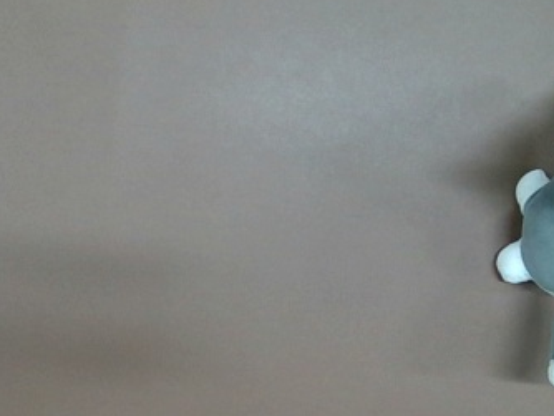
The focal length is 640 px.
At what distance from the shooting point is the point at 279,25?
0.63 meters

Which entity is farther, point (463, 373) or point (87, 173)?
point (463, 373)

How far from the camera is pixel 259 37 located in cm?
63.2

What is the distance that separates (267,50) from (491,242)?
29.2 cm

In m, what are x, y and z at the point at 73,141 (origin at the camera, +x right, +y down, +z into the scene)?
(-0.198, -0.064, 0.619)

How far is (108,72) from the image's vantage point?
0.62 m

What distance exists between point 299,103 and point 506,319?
305 mm

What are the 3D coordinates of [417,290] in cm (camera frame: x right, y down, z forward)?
(14.1, 8.5, 66.4)

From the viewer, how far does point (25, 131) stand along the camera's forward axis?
0.61m

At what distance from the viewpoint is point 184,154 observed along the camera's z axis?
2.072 ft

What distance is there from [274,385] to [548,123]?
1.224 ft

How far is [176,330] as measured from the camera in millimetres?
642

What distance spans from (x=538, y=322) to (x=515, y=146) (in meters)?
0.18

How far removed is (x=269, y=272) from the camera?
0.65 m

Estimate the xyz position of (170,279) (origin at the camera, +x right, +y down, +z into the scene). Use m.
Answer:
(-0.108, 0.072, 0.638)

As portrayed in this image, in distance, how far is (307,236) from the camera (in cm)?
65.0

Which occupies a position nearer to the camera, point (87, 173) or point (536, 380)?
point (87, 173)

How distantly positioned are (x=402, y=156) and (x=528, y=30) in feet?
0.54

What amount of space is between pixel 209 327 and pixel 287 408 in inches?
4.74

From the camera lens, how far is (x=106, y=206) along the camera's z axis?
627mm
